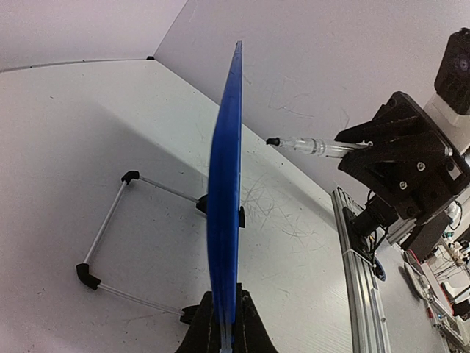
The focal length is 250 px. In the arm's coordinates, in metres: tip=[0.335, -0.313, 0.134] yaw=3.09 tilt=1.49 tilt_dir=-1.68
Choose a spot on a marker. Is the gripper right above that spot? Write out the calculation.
Marker: pixel (319, 147)
Spot straight below the gripper: below the image
Error right in the image ≈ 0.022 m
Error up in the image ≈ 0.066 m
Image right, in the arm's axes = (cos(yaw), sin(yaw)) = (cos(3.09), sin(3.09)) = (-0.999, 0.052)
Image up, in the arm's axes = (-sin(yaw), cos(yaw)) = (-0.052, -0.999)
Move = error right × image right + error up × image up = 0.022 × (-0.999, 0.052) + 0.066 × (-0.052, -0.999) = (-0.025, -0.065) m
Goal = tip + move = (0.335, -0.313) + (-0.025, -0.065) = (0.310, -0.378) m
Length of the move = √((-0.025)² + (-0.065)²) = 0.070 m
Lined up (within 0.02 m)? 0.070 ≥ 0.02, so no
